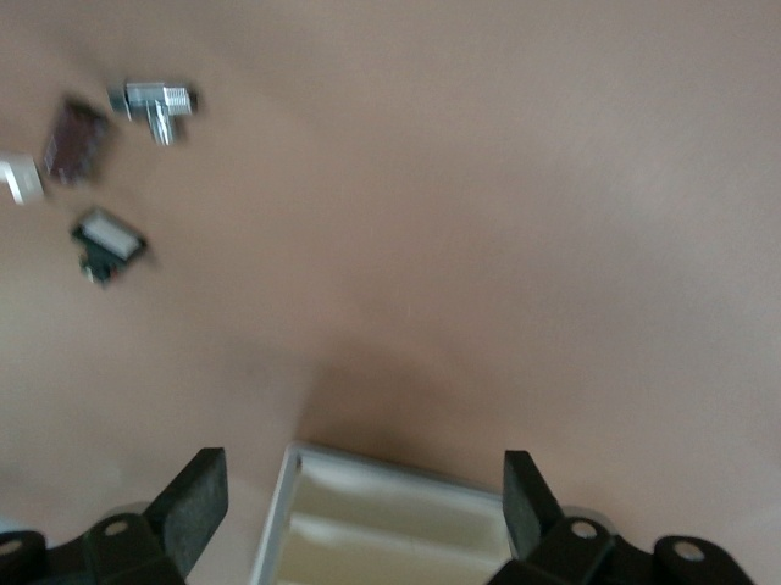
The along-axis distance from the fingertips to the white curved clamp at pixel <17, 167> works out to 22.4 centimetres.
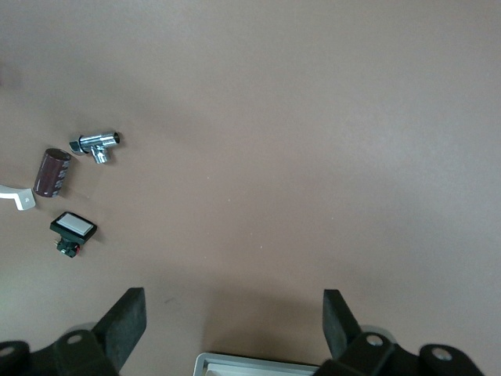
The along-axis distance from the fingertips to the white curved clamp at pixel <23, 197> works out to 25.2 centimetres.
